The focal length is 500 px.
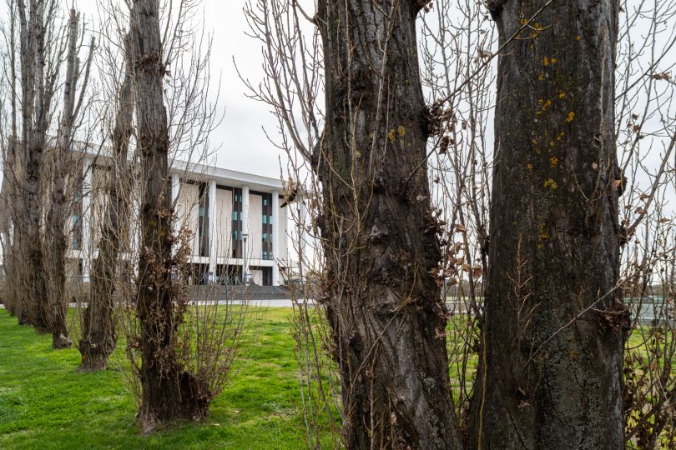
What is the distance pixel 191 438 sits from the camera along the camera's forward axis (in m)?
5.66

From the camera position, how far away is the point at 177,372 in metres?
6.12

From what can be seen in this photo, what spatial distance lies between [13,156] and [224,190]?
123ft

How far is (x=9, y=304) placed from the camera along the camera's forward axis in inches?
949

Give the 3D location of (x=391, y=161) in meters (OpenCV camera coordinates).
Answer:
(0.28, -0.34, 2.63)

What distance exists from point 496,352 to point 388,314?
71 cm

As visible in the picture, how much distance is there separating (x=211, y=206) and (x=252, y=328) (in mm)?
37182

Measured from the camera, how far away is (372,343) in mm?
2502

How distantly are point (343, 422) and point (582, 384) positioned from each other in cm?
121

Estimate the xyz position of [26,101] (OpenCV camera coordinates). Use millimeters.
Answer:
(-9101, -3618, 14539)

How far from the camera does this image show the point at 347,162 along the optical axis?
106 inches

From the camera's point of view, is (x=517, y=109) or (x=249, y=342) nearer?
(x=517, y=109)

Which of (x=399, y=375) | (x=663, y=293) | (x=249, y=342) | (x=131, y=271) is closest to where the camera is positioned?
(x=399, y=375)

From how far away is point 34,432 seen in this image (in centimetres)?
628

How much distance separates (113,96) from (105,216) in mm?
2025

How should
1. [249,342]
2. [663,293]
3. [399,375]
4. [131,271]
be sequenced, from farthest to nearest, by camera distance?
[249,342] > [131,271] > [663,293] > [399,375]

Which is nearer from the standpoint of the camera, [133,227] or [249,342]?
[133,227]

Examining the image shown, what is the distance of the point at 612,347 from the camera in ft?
8.27

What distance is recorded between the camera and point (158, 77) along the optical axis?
6402 mm

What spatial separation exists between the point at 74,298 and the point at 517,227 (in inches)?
378

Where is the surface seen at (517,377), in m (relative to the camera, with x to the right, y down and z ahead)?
(0.94, 0.80, 2.61)

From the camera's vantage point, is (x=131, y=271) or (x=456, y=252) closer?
(x=456, y=252)

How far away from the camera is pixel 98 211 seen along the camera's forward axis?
27.0 feet
